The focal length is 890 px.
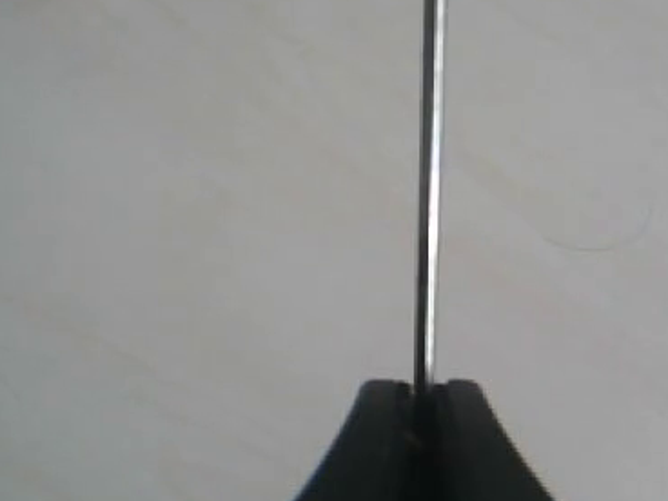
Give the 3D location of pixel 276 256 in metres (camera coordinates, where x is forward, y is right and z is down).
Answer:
(0.320, -0.020, 0.002)

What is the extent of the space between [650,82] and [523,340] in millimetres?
112

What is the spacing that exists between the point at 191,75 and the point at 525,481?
0.26 metres

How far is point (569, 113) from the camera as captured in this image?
0.33 metres

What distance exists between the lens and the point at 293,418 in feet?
1.04

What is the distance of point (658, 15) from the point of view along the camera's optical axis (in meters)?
0.34

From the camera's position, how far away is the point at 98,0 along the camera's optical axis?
32.1 centimetres

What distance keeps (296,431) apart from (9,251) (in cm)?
11.4

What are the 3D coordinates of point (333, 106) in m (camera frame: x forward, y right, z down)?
(0.325, 0.000, -0.053)

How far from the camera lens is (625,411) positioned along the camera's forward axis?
327 millimetres

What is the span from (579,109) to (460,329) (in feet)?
0.32

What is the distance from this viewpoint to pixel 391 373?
32.1 cm

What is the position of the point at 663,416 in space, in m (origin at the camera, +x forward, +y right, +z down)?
(0.328, 0.122, 0.062)

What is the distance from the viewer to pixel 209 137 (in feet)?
1.05

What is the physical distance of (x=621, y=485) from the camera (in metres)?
0.33

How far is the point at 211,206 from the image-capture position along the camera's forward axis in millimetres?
319

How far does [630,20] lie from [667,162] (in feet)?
0.19

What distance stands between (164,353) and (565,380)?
14.3 cm
